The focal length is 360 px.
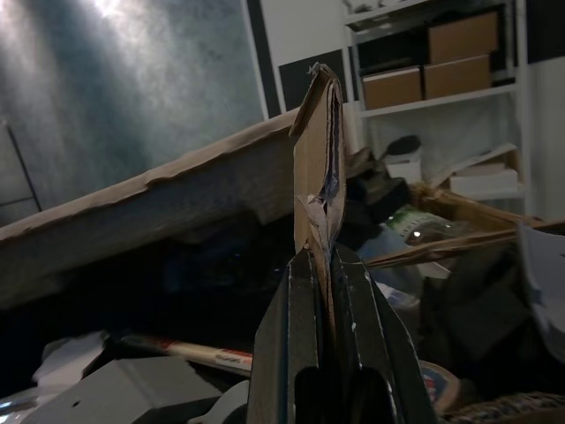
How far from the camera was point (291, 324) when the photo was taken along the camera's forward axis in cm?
7.1

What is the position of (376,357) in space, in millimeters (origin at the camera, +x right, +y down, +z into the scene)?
(17, 27, 66)

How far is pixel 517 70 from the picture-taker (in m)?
1.209

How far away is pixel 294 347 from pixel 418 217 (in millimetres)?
314

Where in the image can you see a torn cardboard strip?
(318, 158)

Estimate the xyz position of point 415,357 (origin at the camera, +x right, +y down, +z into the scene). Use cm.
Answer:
(2.5, 2.8, 7.0)

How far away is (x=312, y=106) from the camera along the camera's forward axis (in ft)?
0.410

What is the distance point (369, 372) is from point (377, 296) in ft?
0.056

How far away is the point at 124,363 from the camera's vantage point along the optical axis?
0.165 m

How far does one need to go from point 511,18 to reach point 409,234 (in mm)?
1249

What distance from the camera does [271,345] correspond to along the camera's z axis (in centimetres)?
7.0

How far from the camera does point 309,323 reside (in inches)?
2.79

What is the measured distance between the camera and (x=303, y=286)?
0.080 meters

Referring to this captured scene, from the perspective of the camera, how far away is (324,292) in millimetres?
84
